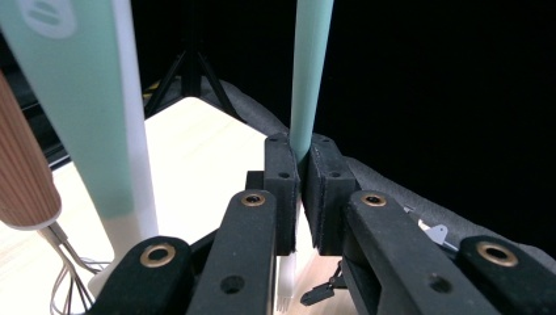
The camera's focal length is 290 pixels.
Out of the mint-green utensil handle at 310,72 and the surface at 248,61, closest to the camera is the mint-green utensil handle at 310,72.
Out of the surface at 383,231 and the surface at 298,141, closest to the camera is the surface at 383,231.
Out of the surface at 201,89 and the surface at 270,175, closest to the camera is the surface at 270,175.
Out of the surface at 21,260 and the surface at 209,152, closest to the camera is the surface at 21,260.
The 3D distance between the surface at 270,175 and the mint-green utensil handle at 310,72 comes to 3.2 centimeters.
